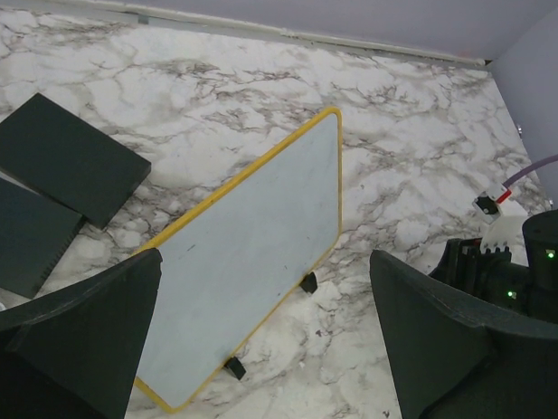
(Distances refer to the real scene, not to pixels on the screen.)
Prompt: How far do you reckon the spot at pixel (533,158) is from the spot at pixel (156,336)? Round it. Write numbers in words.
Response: Eighty-seven centimetres

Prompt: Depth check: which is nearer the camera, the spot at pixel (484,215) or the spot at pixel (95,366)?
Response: The spot at pixel (95,366)

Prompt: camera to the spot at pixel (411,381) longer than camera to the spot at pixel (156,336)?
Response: No

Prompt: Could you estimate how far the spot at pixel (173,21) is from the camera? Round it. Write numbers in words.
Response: Fifty-eight centimetres

